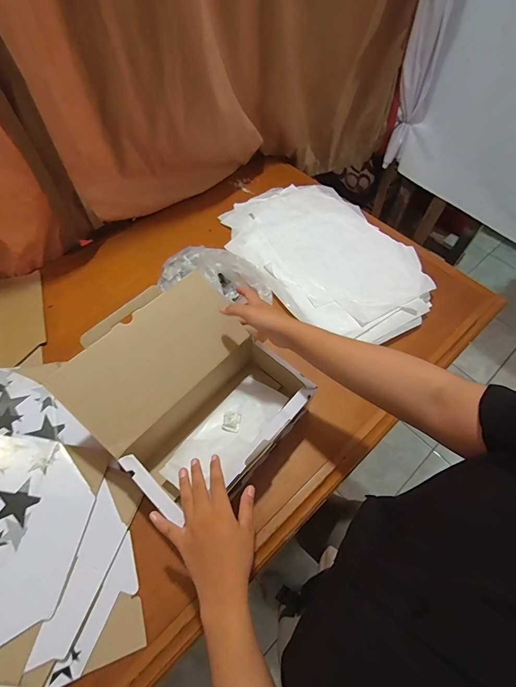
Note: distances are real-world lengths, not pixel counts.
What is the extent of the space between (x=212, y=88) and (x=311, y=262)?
41.5 centimetres

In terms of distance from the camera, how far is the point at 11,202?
2.075 feet

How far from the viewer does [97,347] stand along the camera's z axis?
18.87 inches

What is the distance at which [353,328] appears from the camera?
0.674m

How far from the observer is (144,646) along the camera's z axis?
1.458 feet

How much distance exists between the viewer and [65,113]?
61.1cm

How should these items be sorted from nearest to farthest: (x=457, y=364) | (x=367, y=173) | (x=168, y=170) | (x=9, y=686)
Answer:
1. (x=9, y=686)
2. (x=168, y=170)
3. (x=457, y=364)
4. (x=367, y=173)

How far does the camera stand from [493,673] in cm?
17.2

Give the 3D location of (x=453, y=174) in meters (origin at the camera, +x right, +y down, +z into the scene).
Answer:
(0.578, -0.501, 0.984)

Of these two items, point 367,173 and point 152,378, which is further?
point 367,173

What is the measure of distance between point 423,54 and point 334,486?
1083 mm

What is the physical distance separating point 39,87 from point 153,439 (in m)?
0.619

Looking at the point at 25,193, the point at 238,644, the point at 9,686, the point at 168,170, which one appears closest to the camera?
the point at 238,644

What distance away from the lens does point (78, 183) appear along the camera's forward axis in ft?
2.287

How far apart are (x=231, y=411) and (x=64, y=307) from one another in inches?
17.83

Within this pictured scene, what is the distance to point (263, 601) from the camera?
1.070m

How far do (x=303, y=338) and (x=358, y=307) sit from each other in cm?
30.5

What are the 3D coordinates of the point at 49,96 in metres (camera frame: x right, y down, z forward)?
(-0.362, -0.429, 0.578)

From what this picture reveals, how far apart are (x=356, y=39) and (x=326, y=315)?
0.770 meters

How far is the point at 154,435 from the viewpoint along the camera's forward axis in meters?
0.511

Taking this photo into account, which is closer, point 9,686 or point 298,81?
point 9,686

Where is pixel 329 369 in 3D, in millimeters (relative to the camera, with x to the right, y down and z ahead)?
(96, 35, 447)

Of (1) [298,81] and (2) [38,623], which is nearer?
(2) [38,623]
